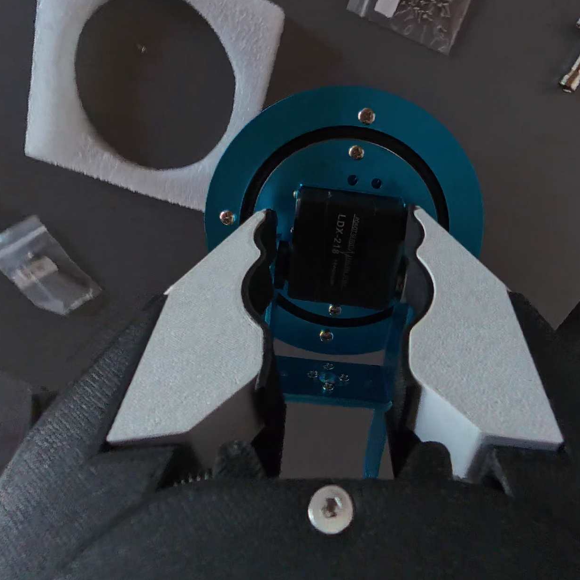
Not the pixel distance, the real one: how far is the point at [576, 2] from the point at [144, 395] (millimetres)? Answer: approximately 262 millimetres
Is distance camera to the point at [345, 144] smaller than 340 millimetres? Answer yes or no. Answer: yes
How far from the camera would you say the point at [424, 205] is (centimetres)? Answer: approximately 14.5 centimetres
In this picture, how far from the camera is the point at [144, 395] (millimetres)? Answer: approximately 77 millimetres
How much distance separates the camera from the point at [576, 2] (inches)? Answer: approximately 6.4 inches
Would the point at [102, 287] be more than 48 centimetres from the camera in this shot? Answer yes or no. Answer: no
